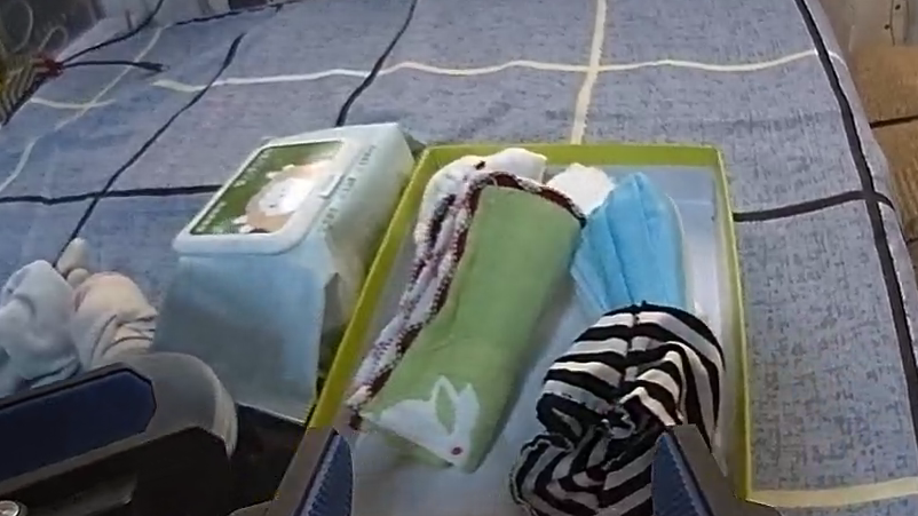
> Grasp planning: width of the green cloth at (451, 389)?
3.9 cm
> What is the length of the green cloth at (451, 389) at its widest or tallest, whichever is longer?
10.5 cm
